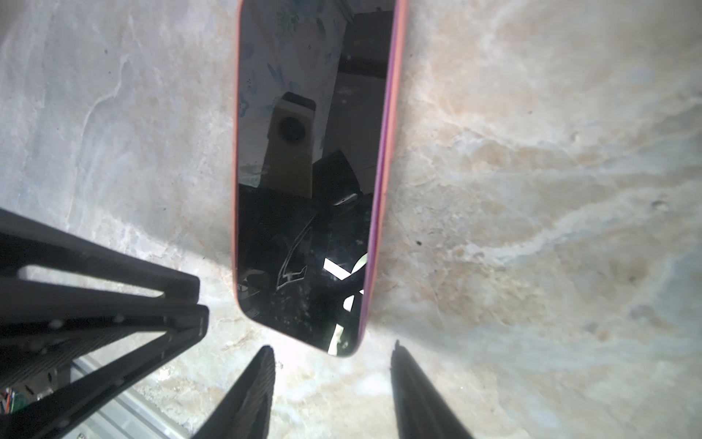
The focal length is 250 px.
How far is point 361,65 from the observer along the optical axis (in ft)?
0.308

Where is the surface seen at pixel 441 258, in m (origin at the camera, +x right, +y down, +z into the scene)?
(0.047, 0.016, 0.107)

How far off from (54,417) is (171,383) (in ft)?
0.404

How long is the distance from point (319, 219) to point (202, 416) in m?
0.174

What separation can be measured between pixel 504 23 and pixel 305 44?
0.073 m

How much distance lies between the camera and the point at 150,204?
0.160 meters

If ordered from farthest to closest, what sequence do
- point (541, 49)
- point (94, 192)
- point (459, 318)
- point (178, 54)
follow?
point (94, 192) → point (178, 54) → point (459, 318) → point (541, 49)

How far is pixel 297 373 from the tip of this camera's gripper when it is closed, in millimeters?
61

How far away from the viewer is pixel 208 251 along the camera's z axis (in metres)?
0.150

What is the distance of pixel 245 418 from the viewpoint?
0.065m

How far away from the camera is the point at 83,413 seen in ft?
0.275

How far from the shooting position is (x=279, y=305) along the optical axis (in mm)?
120

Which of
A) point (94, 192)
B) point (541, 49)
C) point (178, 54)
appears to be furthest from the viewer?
point (94, 192)

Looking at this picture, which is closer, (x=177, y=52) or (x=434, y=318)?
(x=434, y=318)

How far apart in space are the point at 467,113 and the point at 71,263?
163mm

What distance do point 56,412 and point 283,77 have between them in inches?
5.36

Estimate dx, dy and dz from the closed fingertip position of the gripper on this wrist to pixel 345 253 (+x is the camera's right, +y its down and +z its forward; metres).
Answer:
(0.007, -0.037, 0.009)

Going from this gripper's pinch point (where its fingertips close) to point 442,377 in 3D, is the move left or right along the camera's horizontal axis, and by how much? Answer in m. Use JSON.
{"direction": "right", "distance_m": 0.053}

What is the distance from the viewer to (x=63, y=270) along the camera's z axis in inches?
3.73

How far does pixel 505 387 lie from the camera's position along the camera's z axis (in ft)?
0.350

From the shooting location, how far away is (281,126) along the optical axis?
0.353 ft

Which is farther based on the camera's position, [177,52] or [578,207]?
[177,52]

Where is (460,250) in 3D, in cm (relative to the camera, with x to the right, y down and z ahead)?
(5.4, 1.2, 10.3)

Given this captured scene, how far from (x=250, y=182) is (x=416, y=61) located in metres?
0.086

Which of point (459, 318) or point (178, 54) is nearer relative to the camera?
point (459, 318)

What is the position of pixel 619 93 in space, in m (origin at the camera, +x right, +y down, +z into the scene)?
(0.094, -0.039, 0.080)

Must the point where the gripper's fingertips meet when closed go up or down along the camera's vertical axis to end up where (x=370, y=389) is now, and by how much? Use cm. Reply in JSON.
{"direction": "down", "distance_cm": 3.2}
